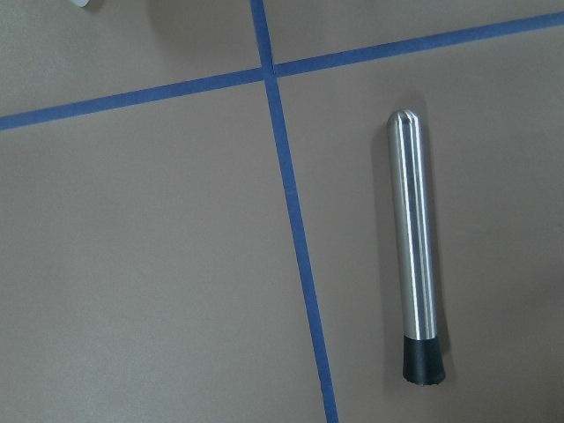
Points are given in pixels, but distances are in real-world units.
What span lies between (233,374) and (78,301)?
13.9 centimetres

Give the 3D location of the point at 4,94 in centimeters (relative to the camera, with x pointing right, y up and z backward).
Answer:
(-21.3, 9.2, -31.3)

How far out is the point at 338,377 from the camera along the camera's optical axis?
1.122ft

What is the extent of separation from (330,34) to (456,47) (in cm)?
9.6

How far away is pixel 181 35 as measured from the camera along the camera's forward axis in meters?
0.309

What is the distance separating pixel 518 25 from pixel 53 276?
413 mm

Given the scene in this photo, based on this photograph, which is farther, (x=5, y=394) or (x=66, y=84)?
(x=5, y=394)

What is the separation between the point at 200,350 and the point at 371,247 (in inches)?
6.44

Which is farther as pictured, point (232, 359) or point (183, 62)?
point (232, 359)

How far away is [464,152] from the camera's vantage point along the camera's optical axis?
12.62 inches

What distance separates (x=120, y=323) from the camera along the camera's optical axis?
1.100 ft

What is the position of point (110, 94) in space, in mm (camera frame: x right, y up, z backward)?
(-131, 91, -314)

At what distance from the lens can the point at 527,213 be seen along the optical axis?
0.326 metres

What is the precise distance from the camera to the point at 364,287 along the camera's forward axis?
333mm

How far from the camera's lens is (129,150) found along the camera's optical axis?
31.9 cm

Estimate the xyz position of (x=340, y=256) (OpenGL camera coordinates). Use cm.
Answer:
(4.7, -3.5, -33.0)

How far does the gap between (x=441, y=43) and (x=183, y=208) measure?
235mm

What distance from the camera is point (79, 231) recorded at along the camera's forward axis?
32.6 cm

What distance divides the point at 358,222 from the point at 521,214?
0.428 ft

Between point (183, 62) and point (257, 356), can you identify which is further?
point (257, 356)

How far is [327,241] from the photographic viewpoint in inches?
12.92
